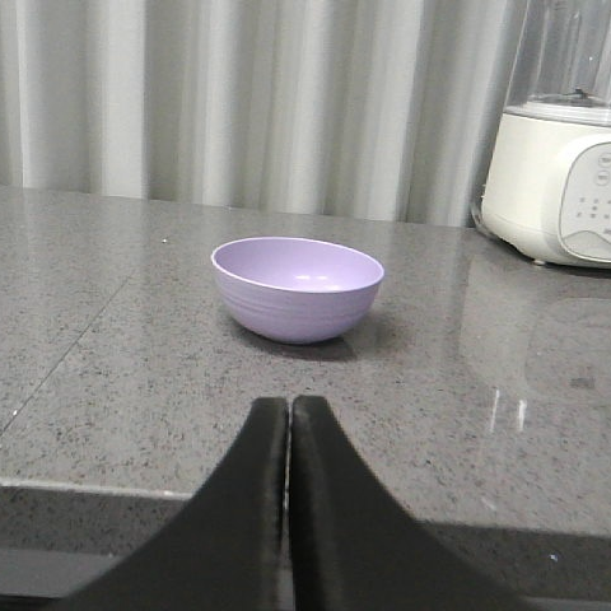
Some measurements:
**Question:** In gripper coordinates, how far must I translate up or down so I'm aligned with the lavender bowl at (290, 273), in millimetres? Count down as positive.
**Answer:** 115

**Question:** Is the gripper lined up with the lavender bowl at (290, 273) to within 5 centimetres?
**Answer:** No.

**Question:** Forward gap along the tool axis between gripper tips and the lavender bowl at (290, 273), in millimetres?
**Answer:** 414

